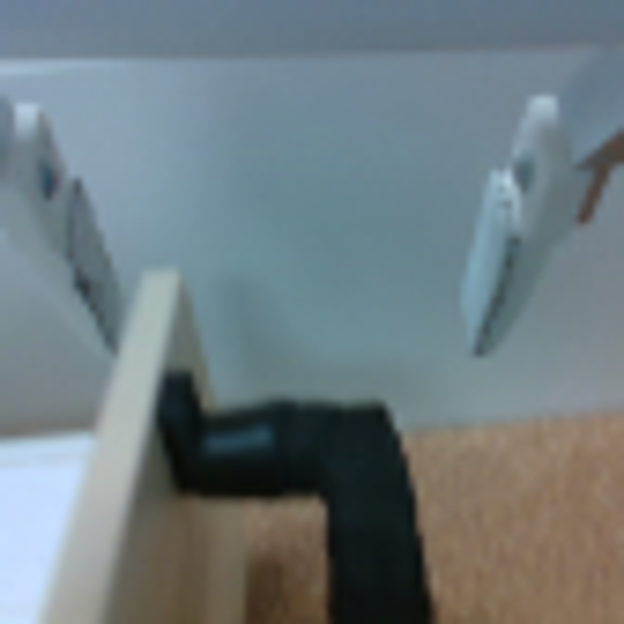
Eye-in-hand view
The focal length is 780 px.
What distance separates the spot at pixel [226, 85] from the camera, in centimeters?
36.6 centimeters

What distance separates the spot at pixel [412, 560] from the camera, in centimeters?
21.6 centimeters

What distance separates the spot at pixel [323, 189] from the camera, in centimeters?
39.7 centimeters

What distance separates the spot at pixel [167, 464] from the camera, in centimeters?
26.2 centimeters

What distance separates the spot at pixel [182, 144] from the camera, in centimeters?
38.0 centimeters

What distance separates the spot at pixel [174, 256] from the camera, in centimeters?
41.2 centimeters

